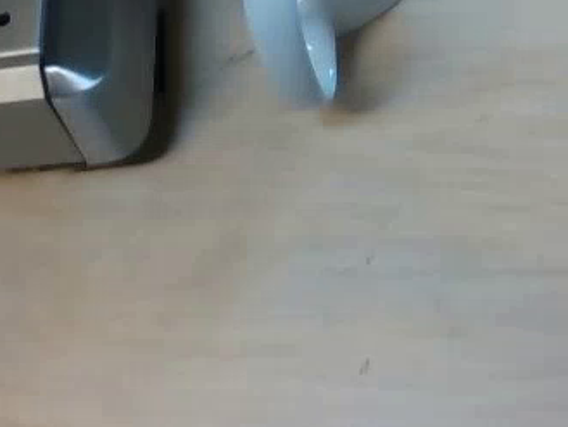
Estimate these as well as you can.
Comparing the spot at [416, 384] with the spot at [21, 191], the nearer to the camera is the spot at [416, 384].
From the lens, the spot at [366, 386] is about 34.7 centimeters away.
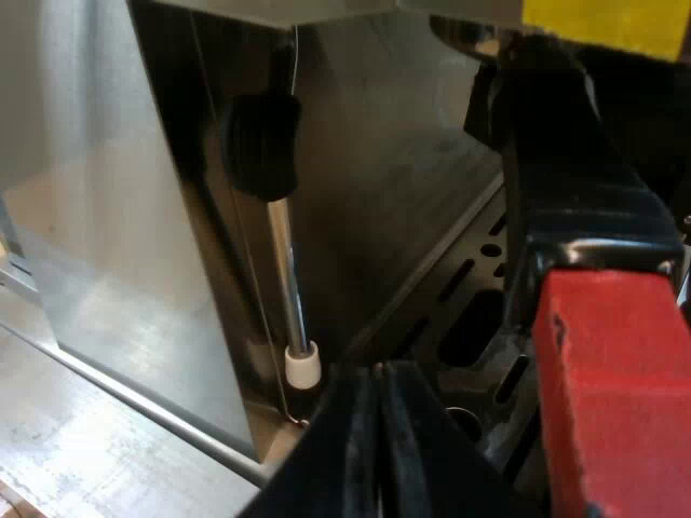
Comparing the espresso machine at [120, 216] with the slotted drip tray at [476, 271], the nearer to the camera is the espresso machine.
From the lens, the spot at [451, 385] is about 26.9 centimeters away.
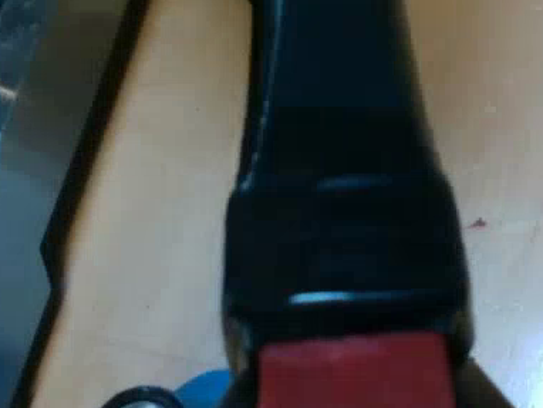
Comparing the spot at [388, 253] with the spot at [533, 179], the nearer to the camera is the spot at [388, 253].
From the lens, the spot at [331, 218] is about 10.0 centimeters away.
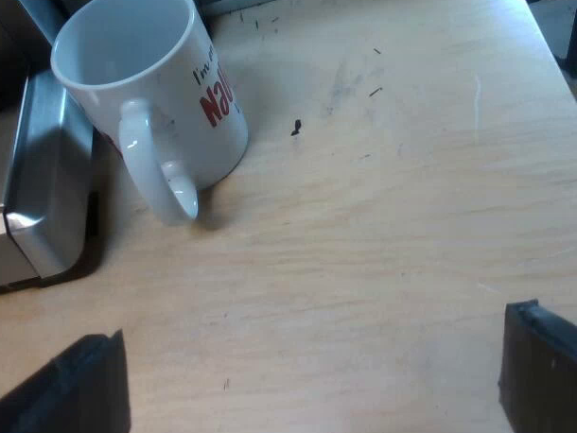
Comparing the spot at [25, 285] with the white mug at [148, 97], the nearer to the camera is the white mug at [148, 97].
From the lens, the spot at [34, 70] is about 36.8 centimeters away.
